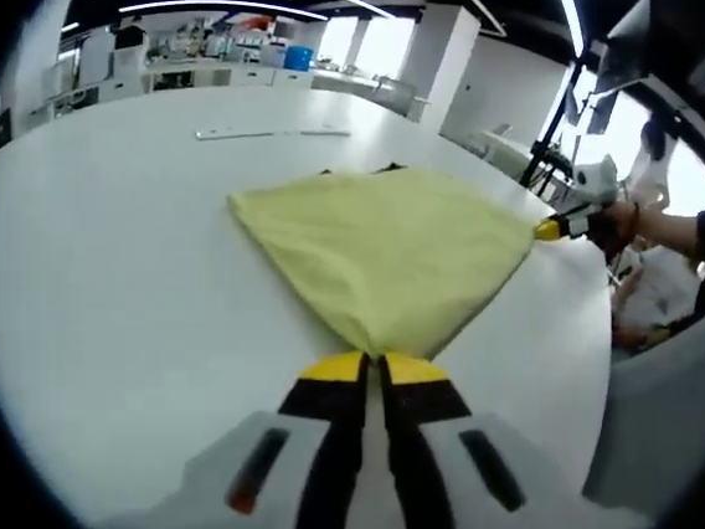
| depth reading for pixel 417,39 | 325.4 cm |
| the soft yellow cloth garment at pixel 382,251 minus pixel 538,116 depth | -301.8 cm |
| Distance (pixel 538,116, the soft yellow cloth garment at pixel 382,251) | 515.8 cm |
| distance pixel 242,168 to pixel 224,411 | 26.0 cm |
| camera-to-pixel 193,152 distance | 27.8 cm |
